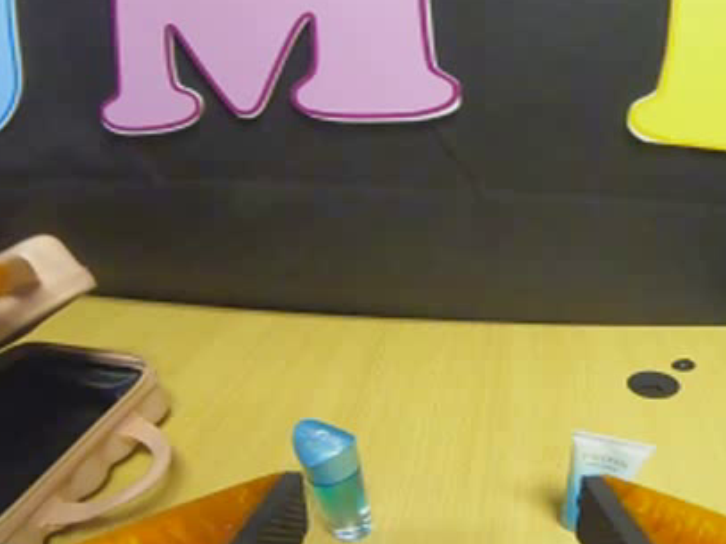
estimated depth of the small pink suitcase at (2, 420): 0.436 metres.
dist the blue bottle at (332, 478) to the small pink suitcase at (2, 420): 0.392 metres.
camera-to-blue bottle at (332, 478) distance: 0.291 metres.
camera distance the spot at pixel (418, 20) minus the spot at pixel (252, 532): 0.305 metres.
shallower of the spot at pixel (54, 528) and the spot at pixel (131, 109): The spot at pixel (54, 528).
the spot at pixel (338, 425) z distance from camera: 0.471 metres.
